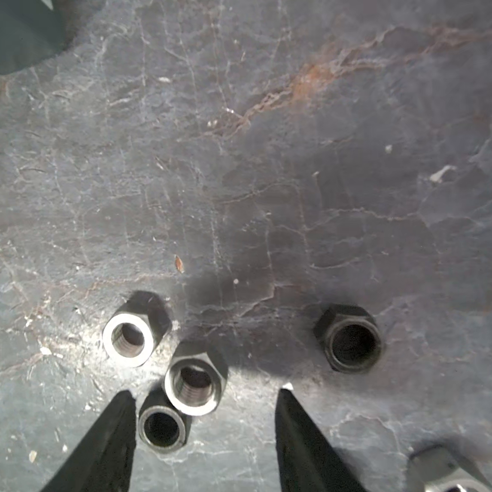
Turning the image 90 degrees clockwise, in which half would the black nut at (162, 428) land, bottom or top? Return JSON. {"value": "top"}
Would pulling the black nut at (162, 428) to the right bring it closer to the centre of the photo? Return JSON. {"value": "yes"}
